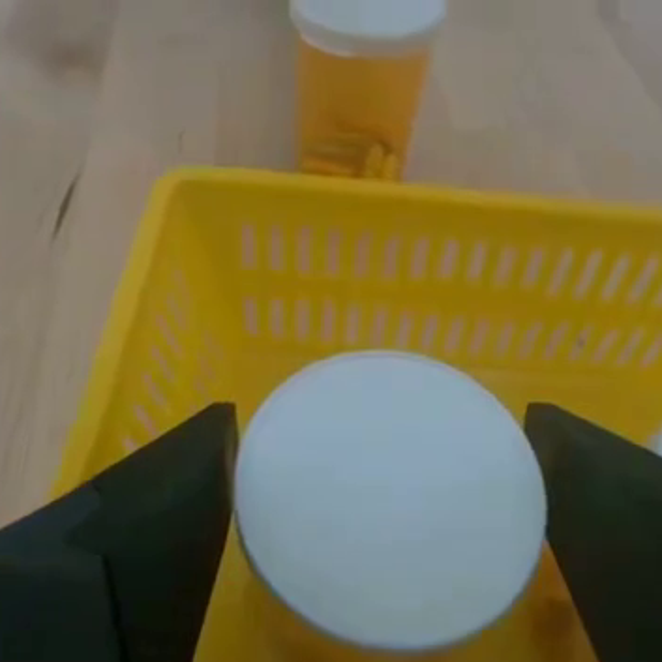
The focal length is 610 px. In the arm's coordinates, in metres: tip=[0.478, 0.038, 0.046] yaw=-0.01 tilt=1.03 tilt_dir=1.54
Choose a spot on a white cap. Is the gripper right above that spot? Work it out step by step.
White cap: at (392, 484)
Going straight down, the gripper lands at: (389, 440)
Error right in the image ≈ -0.002 m
Error up in the image ≈ -0.015 m
Image right, in the arm's axes = (cos(yaw), sin(yaw)) = (cos(-0.01), sin(-0.01)) = (1.000, -0.010)
Image up, in the arm's axes = (-sin(yaw), cos(yaw)) = (0.010, 1.000)
Move = error right × image right + error up × image up = -0.002 × (1.000, -0.010) + (-0.015) × (0.010, 1.000) = (-0.002, -0.015) m
Target = tip + move = (0.478, 0.038) + (-0.002, -0.015) = (0.476, 0.023) m
Distance to move = √((-0.002)² + (-0.015)²) = 0.015 m
Lined up (within 0.02 m)? 0.015 < 0.02, so yes
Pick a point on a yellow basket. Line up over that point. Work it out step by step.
Yellow basket: at (614, 310)
Going straight down, the gripper lands at: (389, 440)
Error right in the image ≈ 0.064 m
Error up in the image ≈ 0.052 m
Image right, in the arm's axes = (cos(yaw), sin(yaw)) = (cos(-0.01), sin(-0.01)) = (1.000, -0.010)
Image up, in the arm's axes = (-sin(yaw), cos(yaw)) = (0.010, 1.000)
Move = error right × image right + error up × image up = 0.064 × (1.000, -0.010) + 0.052 × (0.010, 1.000) = (0.065, 0.051) m
Target = tip + move = (0.478, 0.038) + (0.065, 0.051) = (0.543, 0.089) m
Distance to move = √(0.065² + 0.051²) = 0.083 m
Lined up before moving (within 0.02 m)? 0.083 ≥ 0.02, so no
